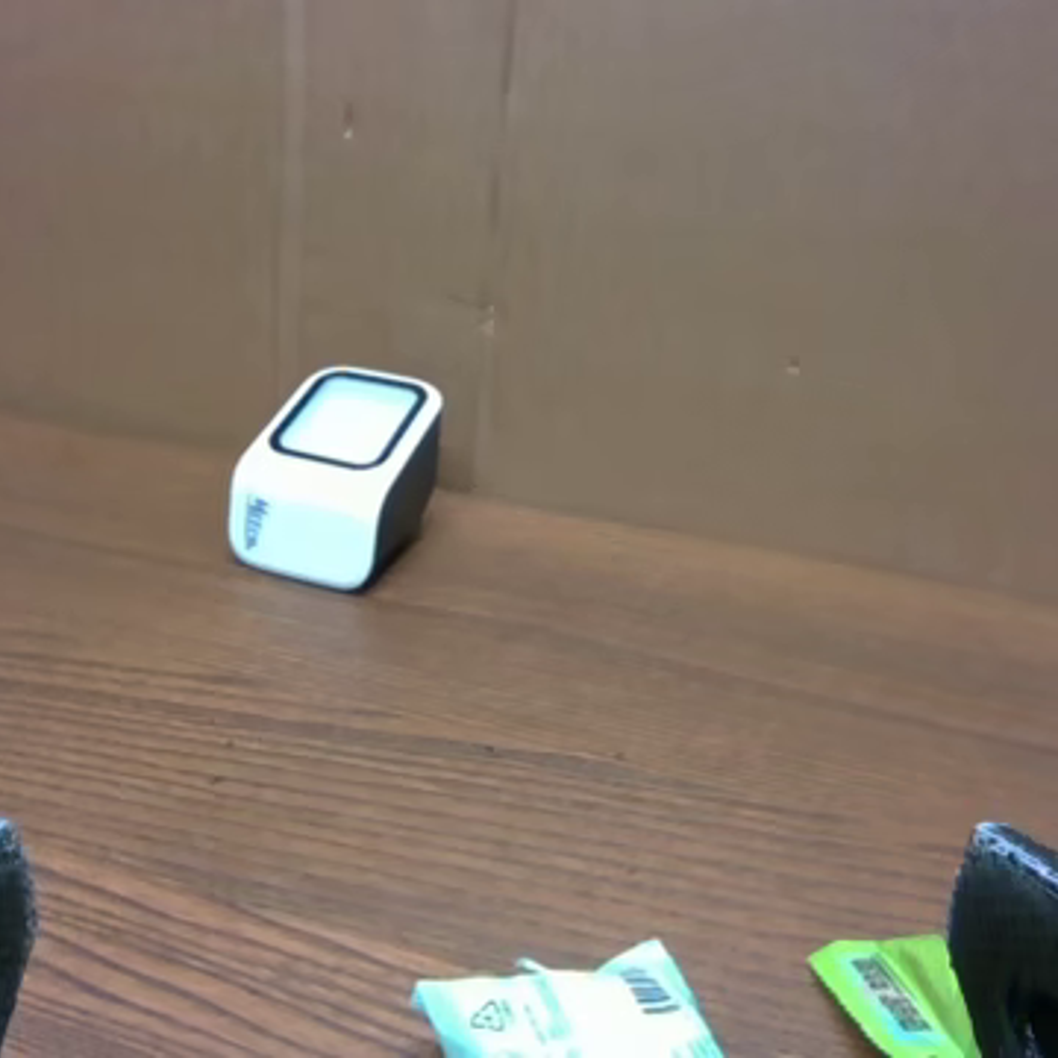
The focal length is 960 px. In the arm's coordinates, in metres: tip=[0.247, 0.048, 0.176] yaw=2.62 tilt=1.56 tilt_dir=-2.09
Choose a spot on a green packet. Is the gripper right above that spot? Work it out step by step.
Green packet: at (889, 980)
Where the gripper would land: below the picture
Gap right in the picture ≈ 0.144 m
Gap up in the picture ≈ 0.143 m
Picture right, in the arm's axes = (cos(yaw), sin(yaw)) = (cos(2.62), sin(2.62)) = (-0.867, 0.498)
Picture up, in the arm's axes = (-sin(yaw), cos(yaw)) = (-0.498, -0.867)
Move = gap right · picture right + gap up · picture up = 0.144 · (-0.867, 0.498) + 0.143 · (-0.498, -0.867) = (-0.196, -0.052) m
Goal = tip + move = (0.247, 0.048) + (-0.196, -0.052) = (0.051, -0.004) m
Distance to move = √((-0.196)² + (-0.052)²) = 0.203 m
Lined up (within 0.02 m)? 0.203 ≥ 0.02, so no
